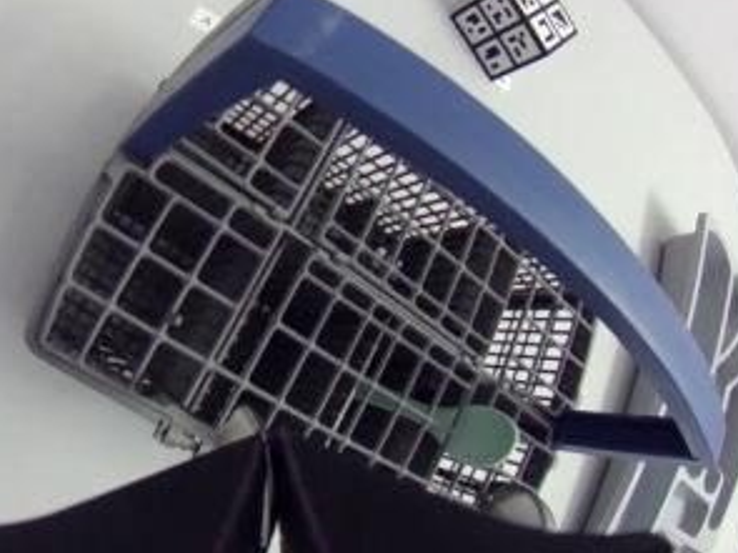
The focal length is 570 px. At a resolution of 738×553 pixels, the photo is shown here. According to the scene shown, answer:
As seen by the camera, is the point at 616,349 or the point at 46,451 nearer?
the point at 46,451

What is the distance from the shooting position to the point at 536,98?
0.444 metres

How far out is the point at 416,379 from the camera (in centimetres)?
20.8

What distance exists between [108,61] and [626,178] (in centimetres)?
46.1

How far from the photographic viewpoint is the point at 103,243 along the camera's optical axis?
6.06 inches

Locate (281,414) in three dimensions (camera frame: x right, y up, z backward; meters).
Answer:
(-0.027, -0.044, -0.175)

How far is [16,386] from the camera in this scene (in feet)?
0.757

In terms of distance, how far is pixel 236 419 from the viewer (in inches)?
6.58

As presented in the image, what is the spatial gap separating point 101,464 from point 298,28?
0.792ft

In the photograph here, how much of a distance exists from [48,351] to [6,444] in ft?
0.435

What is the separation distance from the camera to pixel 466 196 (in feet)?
0.348

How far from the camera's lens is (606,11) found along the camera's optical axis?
53.5cm

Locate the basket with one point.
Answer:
(148, 268)

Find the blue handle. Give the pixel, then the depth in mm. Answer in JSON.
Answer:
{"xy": [494, 171], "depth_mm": 104}

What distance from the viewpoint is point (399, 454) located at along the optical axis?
0.679 feet

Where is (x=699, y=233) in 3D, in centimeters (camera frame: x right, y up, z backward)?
(32.9, 4.4, -49.2)

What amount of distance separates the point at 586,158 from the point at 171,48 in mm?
358

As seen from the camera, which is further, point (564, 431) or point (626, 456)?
point (564, 431)

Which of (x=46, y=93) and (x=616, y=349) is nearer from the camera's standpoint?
(x=46, y=93)
